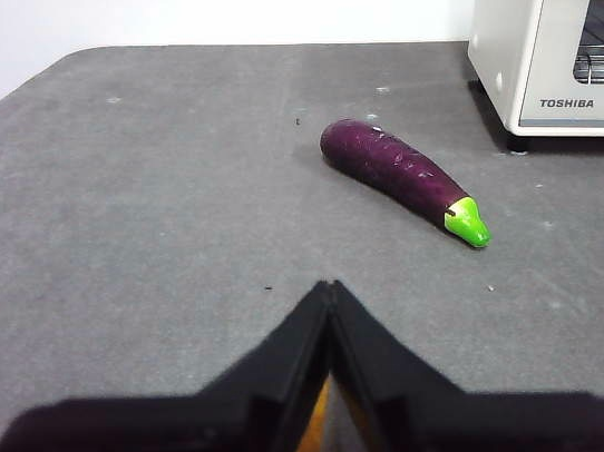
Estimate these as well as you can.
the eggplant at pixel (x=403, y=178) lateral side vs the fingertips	right
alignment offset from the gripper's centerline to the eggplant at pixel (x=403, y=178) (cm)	5.3 to the right, 4.3 down
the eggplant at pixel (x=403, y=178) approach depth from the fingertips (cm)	23.5
